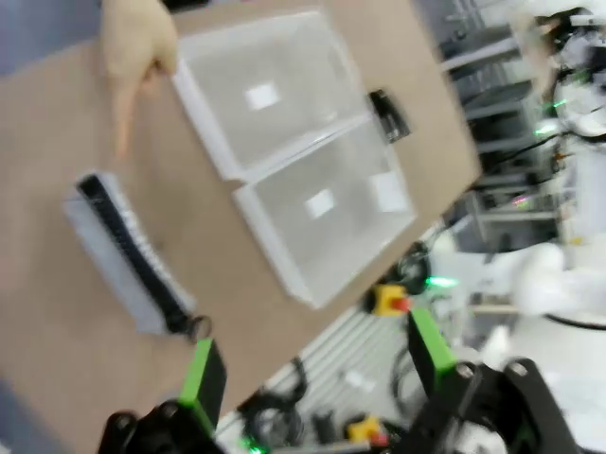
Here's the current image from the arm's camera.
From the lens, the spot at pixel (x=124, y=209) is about 39 cm away.
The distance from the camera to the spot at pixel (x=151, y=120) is 43 cm.
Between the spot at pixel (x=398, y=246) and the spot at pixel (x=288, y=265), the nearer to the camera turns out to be the spot at pixel (x=288, y=265).
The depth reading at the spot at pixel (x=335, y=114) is 62 cm.
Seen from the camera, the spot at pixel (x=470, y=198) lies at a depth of 262 cm.
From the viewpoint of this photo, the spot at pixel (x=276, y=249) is 47 cm away.
